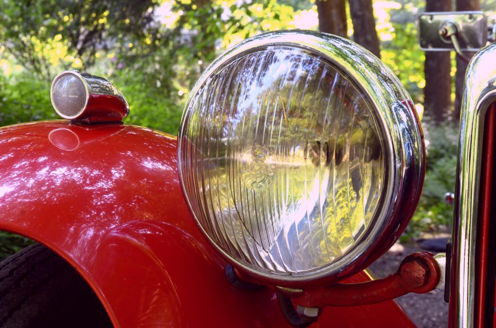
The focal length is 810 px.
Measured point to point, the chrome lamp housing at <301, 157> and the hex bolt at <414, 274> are 0.137 m apart.
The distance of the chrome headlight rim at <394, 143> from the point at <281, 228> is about 0.144 m.
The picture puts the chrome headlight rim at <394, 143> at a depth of 0.613 m.
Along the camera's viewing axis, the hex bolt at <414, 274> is 0.661 m out.
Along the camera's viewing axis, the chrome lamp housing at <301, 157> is 0.702 m out.
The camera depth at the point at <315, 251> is 0.681 m.
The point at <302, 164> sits 0.700 m from the camera.
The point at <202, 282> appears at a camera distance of 0.746 m.
